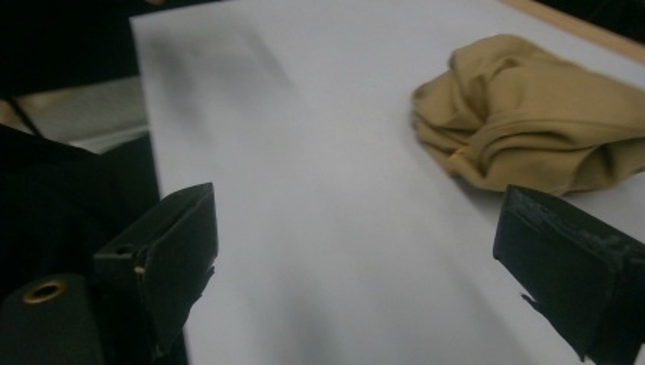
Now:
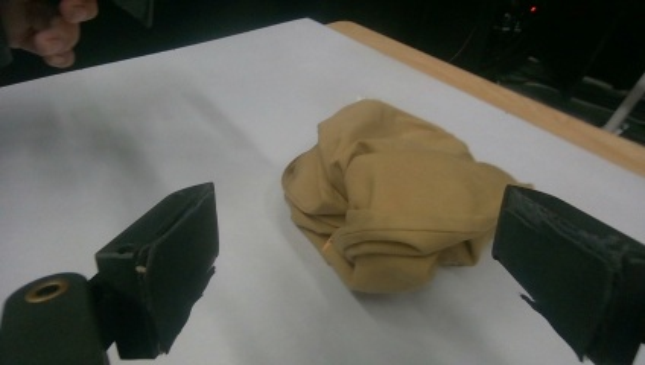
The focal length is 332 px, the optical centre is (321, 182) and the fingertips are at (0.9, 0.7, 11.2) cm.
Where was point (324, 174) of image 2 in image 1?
[460, 91]
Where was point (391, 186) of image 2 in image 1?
[543, 91]
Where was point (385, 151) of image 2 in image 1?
[535, 65]
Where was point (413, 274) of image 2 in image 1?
[558, 170]
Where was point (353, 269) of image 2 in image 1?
[486, 173]
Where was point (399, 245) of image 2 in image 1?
[551, 137]
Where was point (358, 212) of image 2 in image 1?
[504, 113]
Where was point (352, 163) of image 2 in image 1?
[499, 74]
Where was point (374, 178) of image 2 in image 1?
[525, 85]
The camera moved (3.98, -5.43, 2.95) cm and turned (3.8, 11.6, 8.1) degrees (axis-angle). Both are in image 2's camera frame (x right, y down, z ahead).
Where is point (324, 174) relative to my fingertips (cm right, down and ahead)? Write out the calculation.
Match in image 1: (460, 91)
Lens distortion: small
Without the rotation = (460, 91) rotated by (-3.8, -11.6, -8.1) degrees = (373, 106)
Parallax in y = 106 − 174 = -68 px
Pixels from centre = 106 − 182 = -76 px
Depth = (focal length × move down − pixels from centre × move ahead) ÷ parallax = (332 × (-5.43) − (-76) × 2.95) ÷ (-68) = (-1802.76 − (-224.2)) ÷ (-68) = -1578.56 ÷ (-68) = 23.2 cm
Right of the camera = (x − centre x) × depth ÷ focal length = (324 − 321) × 23.2 ÷ 332 = 0.2 cm
Down from the camera = (y − centre y) × depth ÷ focal length = (174 − 182) × 23.2 ÷ 332 = -0.6 cm
Offset = (right, down, depth) − fingertips = (0.2, -0.6, 23.2) − (0.9, 0.7, 11.2) = (-0.7, -1.3, 12.0) cm
Is that point where the fingertips would close? no
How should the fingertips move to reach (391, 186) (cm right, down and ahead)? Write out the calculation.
Match in image 1: (543, 91)
Lens distortion: small
Without the rotation = (543, 91) rotated by (-3.8, -11.6, -8.1) degrees = (442, 100)
Parallax in y = 100 − 186 = -86 px
Pixels from centre = 100 − 182 = -82 px
Depth = (focal length × move down − pixels from centre × move ahead) ÷ parallax = (332 × (-5.43) − (-82) × 2.95) ÷ (-86) = (-1802.76 − (-241.9)) ÷ (-86) = -1560.86 ÷ (-86) = 18.1 cm
Right of the camera = (x − centre x) × depth ÷ focal length = (391 − 321) × 18.1 ÷ 332 = 3.8 cm
Down from the camera = (y − centre y) × depth ÷ focal length = (186 − 182) × 18.1 ÷ 332 = 0.2 cm
Offset = (right, down, depth) − fingertips = (3.8, 0.2, 18.1) − (0.9, 0.7, 11.2) = (2.9, -0.5, 6.9) cm
Is that point where the fingertips would close? no
